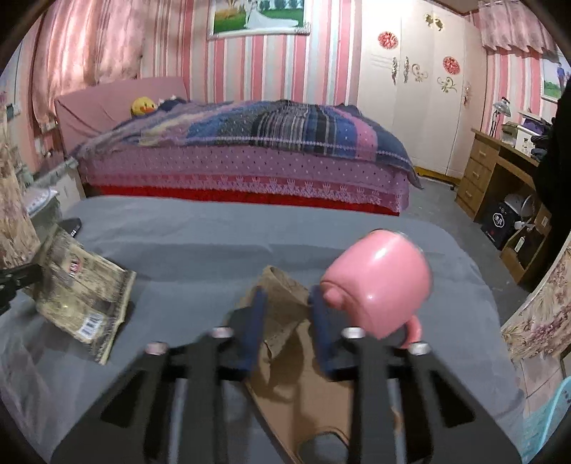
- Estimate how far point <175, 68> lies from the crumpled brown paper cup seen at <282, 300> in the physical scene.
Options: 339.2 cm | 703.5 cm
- 339.2 cm
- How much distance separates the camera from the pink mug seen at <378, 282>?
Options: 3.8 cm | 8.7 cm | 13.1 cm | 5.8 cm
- 13.1 cm
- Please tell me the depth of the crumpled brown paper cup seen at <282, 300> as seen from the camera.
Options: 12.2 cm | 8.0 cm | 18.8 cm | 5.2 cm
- 12.2 cm
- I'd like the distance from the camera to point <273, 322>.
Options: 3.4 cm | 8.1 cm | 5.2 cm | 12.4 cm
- 12.4 cm
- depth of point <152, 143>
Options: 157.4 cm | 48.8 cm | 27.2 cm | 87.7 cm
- 87.7 cm
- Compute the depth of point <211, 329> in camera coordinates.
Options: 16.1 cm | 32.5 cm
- 16.1 cm
